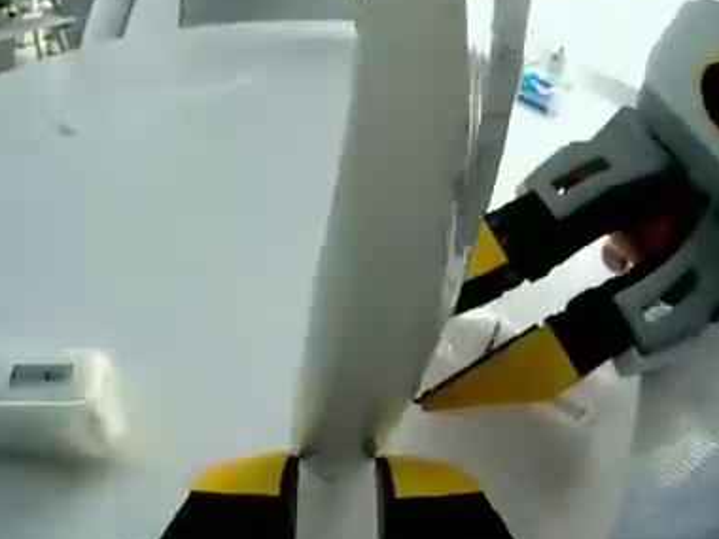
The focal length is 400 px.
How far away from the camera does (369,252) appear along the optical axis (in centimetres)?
6.6

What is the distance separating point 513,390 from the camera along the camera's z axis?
4.16 inches

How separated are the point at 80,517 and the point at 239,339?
4.75 inches

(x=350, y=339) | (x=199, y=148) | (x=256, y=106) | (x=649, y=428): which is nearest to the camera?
(x=350, y=339)

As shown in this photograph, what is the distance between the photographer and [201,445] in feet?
0.497

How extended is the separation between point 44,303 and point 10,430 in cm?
9.8

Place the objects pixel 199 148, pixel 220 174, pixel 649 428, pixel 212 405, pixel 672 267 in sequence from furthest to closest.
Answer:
pixel 199 148 > pixel 220 174 > pixel 649 428 > pixel 212 405 > pixel 672 267

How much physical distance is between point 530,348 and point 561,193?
0.187 ft

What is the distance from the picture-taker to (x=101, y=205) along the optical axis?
0.260m

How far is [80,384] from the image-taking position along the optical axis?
119 millimetres

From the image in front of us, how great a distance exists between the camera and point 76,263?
212mm

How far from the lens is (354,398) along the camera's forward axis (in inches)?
3.56

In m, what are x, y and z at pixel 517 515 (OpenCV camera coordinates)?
(0.075, 0.112, 0.150)

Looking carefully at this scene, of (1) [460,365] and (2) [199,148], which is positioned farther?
(2) [199,148]

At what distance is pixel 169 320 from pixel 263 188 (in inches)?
5.90

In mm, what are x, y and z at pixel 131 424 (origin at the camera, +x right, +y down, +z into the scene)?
(-101, 69, 149)

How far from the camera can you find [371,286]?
0.070 meters

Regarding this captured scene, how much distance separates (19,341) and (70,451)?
82mm

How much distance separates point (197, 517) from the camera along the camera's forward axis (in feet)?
0.216

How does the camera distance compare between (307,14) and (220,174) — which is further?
(307,14)

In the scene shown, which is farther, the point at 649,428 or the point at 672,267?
the point at 649,428

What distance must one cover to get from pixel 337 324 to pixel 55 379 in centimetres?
12.2

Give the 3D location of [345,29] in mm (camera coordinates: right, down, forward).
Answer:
(-38, -832, 1216)
